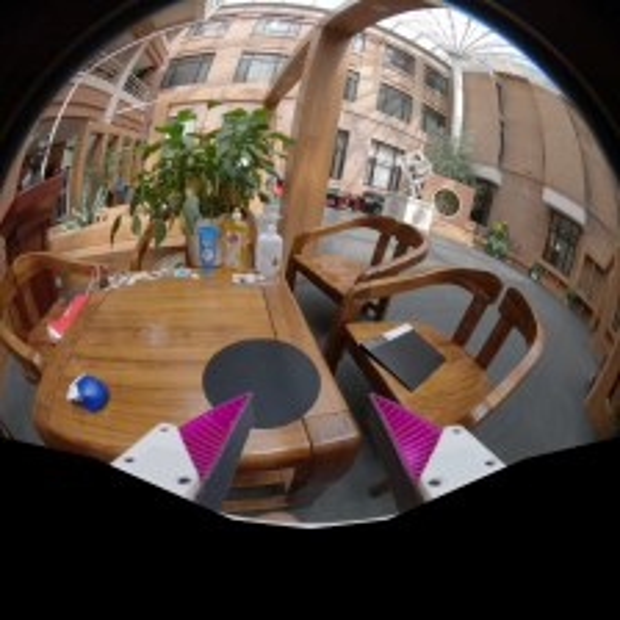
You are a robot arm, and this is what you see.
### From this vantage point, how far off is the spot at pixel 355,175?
6.13 m.

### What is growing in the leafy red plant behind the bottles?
The leafy plant behind the bottles is green, not red.

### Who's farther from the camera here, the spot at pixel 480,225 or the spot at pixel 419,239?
The spot at pixel 480,225.

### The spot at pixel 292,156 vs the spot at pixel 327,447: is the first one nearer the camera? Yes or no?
No.

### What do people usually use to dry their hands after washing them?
A towel

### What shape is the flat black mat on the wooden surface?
Round

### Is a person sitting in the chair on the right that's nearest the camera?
No, nobody is sitting there.

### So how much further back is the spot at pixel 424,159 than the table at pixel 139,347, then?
4.41 m.

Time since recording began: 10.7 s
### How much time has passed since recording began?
10.7 seconds have passed since recording began.

